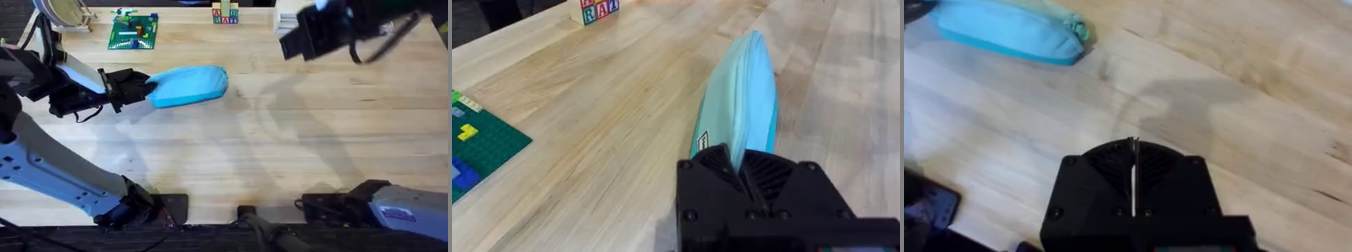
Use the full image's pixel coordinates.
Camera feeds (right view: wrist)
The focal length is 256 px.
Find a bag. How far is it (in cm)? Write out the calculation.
Pixel: (1009, 31)
Endpoints: (931, 12), (1088, 38)
Apparent size = sqrt((1088 - 931)**2 + (38 - 12)**2) = 159 px
Physical size ~ 21.7 cm
Depth = focal length * physical size / apparent size = 256 * 21.7 / 159 = 34.9 cm
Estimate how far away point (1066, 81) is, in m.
0.416
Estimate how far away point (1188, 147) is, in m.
0.415
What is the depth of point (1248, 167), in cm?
41.2
